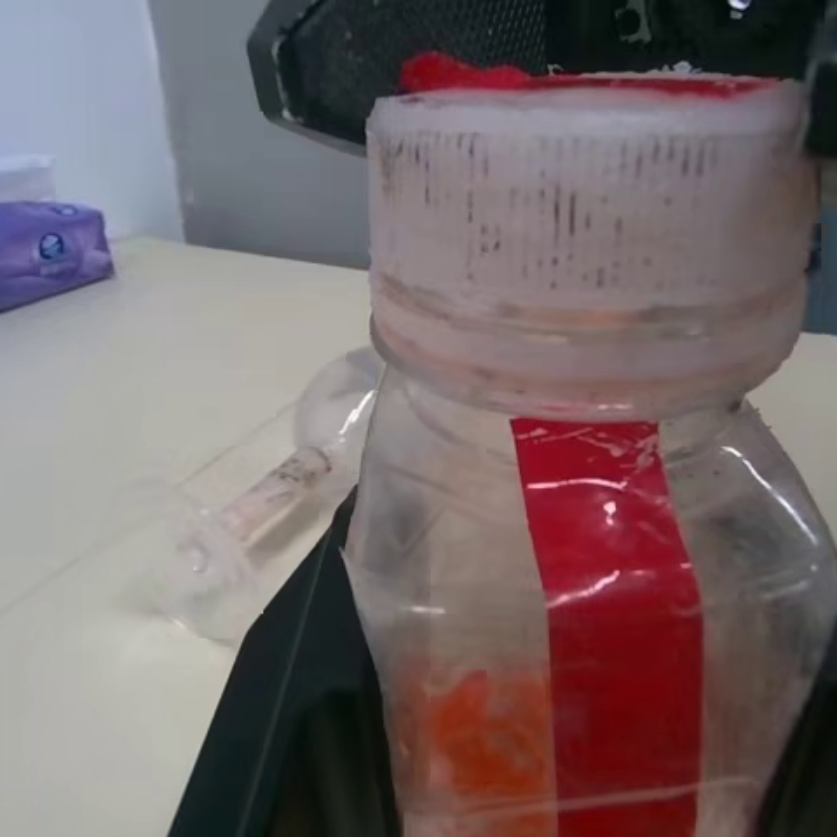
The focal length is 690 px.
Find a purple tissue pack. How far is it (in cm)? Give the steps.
Position in the image: (11, 253)
Endpoints: (5, 203), (33, 300)
Span in the image = √((33 - 5)² + (300 - 203)²) = 101 px
Physical span ≈ 8.1 cm
Distance from the camera = focal length · physical span / span in the image = 690 · 8.1 / 101 = 55.3 cm
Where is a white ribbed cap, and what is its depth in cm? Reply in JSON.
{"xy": [585, 244], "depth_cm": 5.5}
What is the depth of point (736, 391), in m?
0.062
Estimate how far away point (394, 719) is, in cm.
6.2
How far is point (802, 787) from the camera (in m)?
0.063
